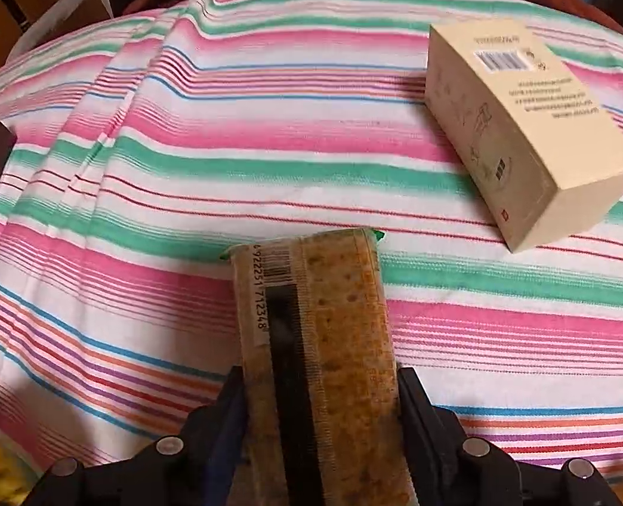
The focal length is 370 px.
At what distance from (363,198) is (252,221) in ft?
0.172

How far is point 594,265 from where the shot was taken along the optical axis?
0.446 ft

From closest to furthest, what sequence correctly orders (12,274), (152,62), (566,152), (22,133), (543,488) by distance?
1. (543,488)
2. (566,152)
3. (12,274)
4. (152,62)
5. (22,133)

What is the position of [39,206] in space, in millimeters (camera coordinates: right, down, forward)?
(-177, -33, 190)

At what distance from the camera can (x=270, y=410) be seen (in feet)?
0.346

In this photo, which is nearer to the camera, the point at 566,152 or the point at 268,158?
the point at 566,152

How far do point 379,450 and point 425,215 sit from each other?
0.336ft

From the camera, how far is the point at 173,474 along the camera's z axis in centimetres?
6.6

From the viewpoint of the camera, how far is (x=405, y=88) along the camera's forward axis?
19.3 cm

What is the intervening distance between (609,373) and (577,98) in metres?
0.120

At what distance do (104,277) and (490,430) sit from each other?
187 mm

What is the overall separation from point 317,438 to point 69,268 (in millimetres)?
158

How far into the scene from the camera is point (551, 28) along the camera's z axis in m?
0.200

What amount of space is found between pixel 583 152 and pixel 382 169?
0.094m

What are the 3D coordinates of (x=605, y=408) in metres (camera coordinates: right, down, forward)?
(0.126, 0.064, 0.108)

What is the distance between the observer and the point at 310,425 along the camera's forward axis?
0.103 m

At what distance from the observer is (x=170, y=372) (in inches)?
5.59

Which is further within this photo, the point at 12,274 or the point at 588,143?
the point at 12,274

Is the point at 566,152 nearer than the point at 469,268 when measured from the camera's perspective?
Yes

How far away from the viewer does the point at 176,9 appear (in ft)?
0.947

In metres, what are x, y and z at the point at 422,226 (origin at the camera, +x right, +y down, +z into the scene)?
(0.049, -0.012, 0.157)

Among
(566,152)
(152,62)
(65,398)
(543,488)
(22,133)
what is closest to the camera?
(543,488)

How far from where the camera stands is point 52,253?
0.576 feet
